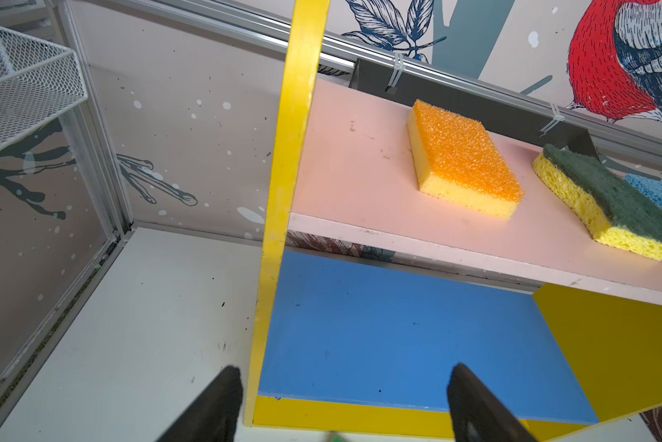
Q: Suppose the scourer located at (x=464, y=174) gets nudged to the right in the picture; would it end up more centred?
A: No.
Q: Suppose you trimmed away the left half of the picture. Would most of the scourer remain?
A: Yes.
